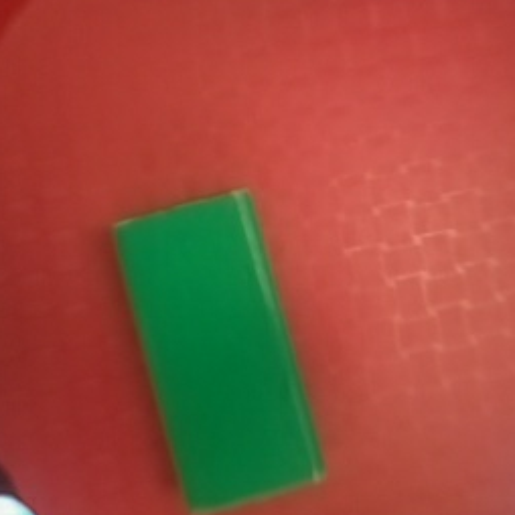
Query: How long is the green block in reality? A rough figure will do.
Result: 0.06 m.
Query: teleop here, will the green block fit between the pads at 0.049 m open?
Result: Yes.
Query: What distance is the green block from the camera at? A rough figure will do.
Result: 0.14 m.
